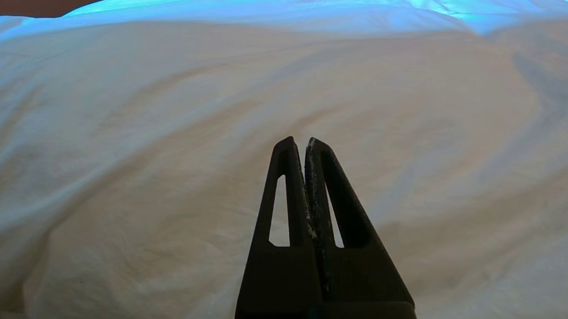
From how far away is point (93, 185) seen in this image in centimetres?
35.0

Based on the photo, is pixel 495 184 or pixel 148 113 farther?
pixel 148 113

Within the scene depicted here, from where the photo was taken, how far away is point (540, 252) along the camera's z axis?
293 mm

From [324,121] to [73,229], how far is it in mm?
304

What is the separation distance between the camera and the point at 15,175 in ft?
1.244

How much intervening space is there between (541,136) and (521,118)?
0.097ft

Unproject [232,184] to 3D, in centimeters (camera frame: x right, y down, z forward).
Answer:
(-5.4, 2.6, 34.2)

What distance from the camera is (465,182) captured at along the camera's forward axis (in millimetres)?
307

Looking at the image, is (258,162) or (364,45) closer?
(258,162)

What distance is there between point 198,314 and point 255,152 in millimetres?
195

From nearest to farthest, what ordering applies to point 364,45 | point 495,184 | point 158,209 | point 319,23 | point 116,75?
point 495,184 → point 158,209 → point 116,75 → point 364,45 → point 319,23

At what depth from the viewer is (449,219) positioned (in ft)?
0.978

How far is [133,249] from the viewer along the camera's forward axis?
1.173ft

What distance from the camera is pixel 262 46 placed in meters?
0.452

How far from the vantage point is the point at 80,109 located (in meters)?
0.385

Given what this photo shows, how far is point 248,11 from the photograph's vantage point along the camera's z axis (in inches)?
23.16

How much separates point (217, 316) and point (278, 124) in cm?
22.1

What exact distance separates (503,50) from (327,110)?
0.305 metres

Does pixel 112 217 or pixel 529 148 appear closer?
pixel 529 148

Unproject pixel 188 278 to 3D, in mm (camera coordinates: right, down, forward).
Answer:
(-106, 132, 359)

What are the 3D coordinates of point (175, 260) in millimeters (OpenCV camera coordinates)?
(-120, 112, 357)

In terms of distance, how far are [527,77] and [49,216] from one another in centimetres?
58.5

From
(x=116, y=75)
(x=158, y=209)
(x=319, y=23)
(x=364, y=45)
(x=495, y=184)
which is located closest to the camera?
(x=495, y=184)
